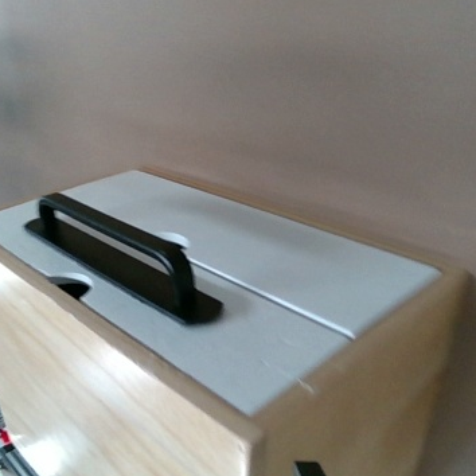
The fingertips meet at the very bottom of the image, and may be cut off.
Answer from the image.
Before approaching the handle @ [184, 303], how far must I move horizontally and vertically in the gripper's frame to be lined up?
1.6 centimeters right, 3.3 centimeters up
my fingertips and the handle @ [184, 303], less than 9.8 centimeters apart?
no
